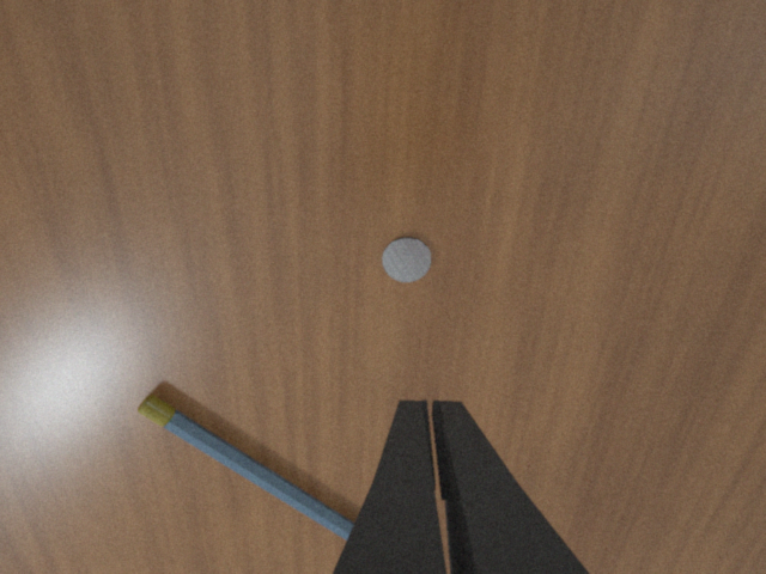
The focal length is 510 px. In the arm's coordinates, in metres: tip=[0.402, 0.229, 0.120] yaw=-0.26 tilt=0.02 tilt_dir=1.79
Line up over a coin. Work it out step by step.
Coin: at (406, 258)
Where the gripper would land: (412, 235)
Gap right in the image ≈ -0.002 m
Gap up in the image ≈ -0.009 m
Image right, in the arm's axes = (cos(yaw), sin(yaw)) = (cos(-0.26), sin(-0.26)) = (0.966, -0.257)
Image up, in the arm's axes = (-sin(yaw), cos(yaw)) = (0.257, 0.966)
Move = gap right × image right + gap up × image up = -0.002 × (0.966, -0.257) + (-0.009) × (0.257, 0.966) = (-0.004, -0.008) m
New position = tip + move = (0.402, 0.229) + (-0.004, -0.008) = (0.398, 0.221) m
Length of the move = √((-0.004)² + (-0.008)²) = 0.009 m
Lined up before the move (within 0.02 m)? 0.009 < 0.02, so yes
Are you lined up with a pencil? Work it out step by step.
Pencil: at (243, 464)
Where the gripper would land: (412, 235)
Gap right in the image ≈ -0.073 m
Gap up in the image ≈ -0.110 m
Image right, in the arm's axes = (cos(yaw), sin(yaw)) = (cos(-0.26), sin(-0.26)) = (0.966, -0.257)
Image up, in the arm's axes = (-sin(yaw), cos(yaw)) = (0.257, 0.966)
Move = gap right × image right + gap up × image up = -0.073 × (0.966, -0.257) + (-0.110) × (0.257, 0.966) = (-0.099, -0.087) m
New position = tip + move = (0.402, 0.229) + (-0.099, -0.087) = (0.303, 0.142) m
Length of the move = √((-0.099)² + (-0.087)²) = 0.132 m
Lined up (within 0.02 m)? 0.132 ≥ 0.02, so no
